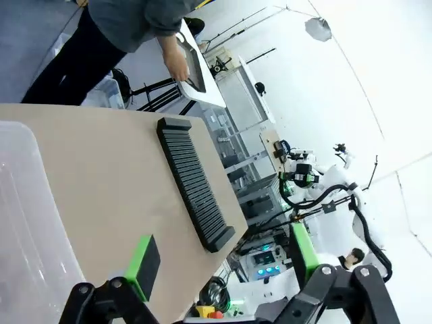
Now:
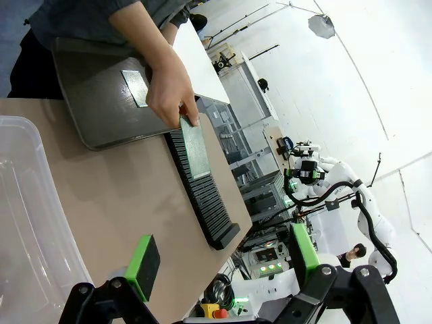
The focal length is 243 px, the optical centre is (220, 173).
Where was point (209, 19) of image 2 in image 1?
[206, 23]
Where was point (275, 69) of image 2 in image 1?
[272, 73]
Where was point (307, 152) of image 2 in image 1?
[302, 155]
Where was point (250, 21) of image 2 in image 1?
[247, 25]
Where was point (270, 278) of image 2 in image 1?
[265, 282]
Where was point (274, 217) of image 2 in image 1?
[271, 220]
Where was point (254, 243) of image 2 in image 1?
[252, 246]
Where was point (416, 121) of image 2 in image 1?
[413, 123]
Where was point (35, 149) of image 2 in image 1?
[31, 154]
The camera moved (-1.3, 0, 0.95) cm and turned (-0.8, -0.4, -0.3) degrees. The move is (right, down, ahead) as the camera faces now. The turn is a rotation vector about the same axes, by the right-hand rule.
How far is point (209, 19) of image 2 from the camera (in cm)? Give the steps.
Match in image 1: (206, 23)
Lens distortion: too large to triangulate
Depth by eye ~ 459.0 cm
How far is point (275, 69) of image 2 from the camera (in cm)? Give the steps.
Match in image 1: (272, 73)
Lens distortion: too large to triangulate
Depth by eye ~ 426.2 cm
